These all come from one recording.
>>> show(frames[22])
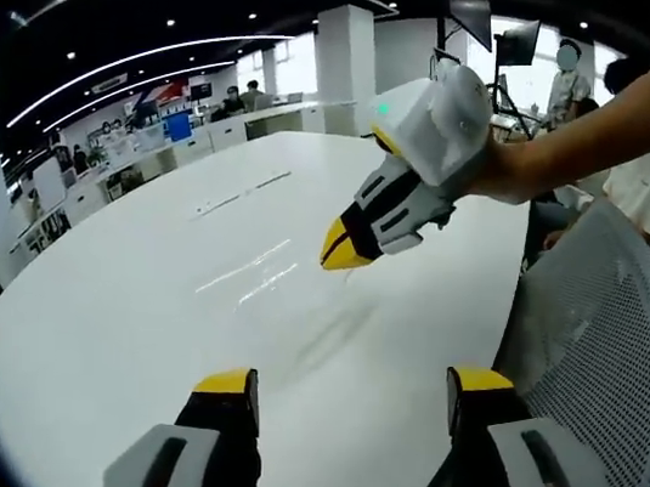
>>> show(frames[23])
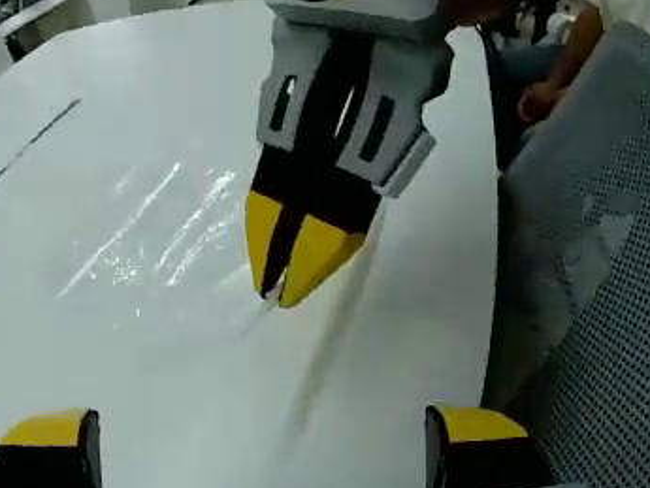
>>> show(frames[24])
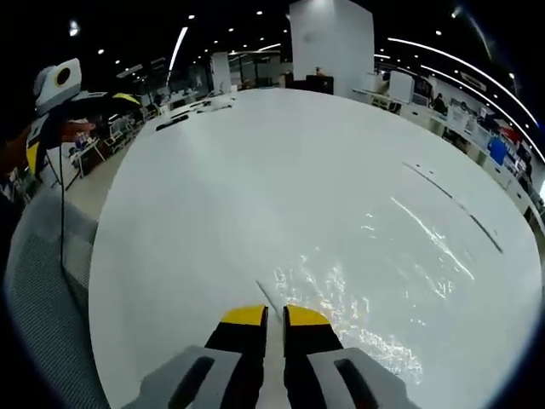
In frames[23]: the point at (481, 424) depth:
9.3 centimetres
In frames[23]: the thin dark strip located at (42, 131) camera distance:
46.2 centimetres
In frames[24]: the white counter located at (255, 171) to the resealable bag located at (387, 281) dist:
23.3 centimetres
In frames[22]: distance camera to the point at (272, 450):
15.5 centimetres
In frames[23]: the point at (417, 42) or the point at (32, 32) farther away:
the point at (32, 32)
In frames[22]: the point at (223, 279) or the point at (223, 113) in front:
the point at (223, 279)
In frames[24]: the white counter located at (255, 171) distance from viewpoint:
27.2 centimetres
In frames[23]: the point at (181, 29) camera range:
68.2 centimetres
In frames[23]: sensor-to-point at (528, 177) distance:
27.9 centimetres
